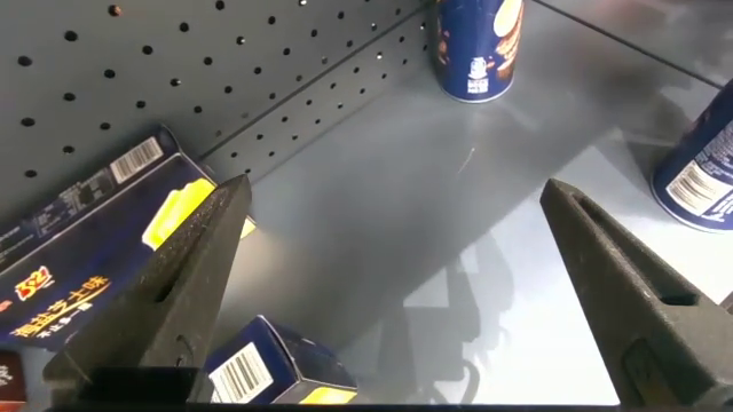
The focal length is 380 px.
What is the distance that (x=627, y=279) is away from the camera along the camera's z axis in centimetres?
8.3

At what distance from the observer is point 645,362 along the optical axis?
0.077 meters

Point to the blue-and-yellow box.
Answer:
[103, 247]

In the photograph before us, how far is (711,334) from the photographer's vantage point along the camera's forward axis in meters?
0.070
